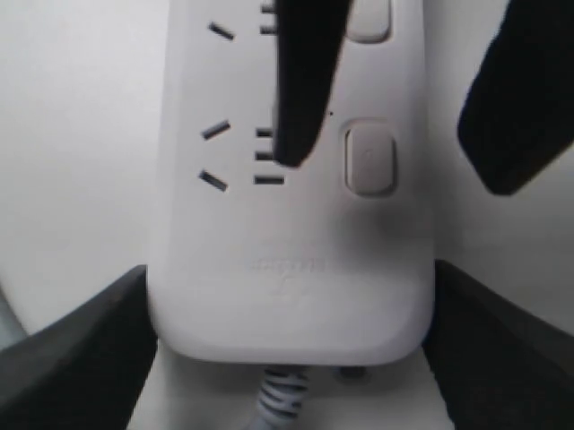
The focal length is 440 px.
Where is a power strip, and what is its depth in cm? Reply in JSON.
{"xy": [287, 260], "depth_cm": 10.5}
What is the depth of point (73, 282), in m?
0.14
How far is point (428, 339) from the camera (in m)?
0.08
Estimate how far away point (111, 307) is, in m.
0.09
